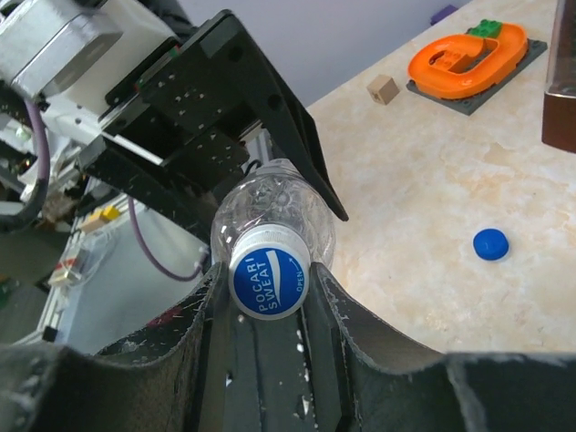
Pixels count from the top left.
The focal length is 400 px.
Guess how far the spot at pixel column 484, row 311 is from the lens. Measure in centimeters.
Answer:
35.8 cm.
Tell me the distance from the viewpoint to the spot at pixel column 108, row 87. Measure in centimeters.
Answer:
19.3 cm.
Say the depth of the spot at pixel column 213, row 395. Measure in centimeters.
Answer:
7.7 cm.
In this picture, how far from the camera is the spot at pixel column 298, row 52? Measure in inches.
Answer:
28.5 in.
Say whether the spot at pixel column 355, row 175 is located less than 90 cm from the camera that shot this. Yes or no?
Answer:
Yes.
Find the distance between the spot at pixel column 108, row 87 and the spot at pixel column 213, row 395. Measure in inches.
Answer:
6.7 in.
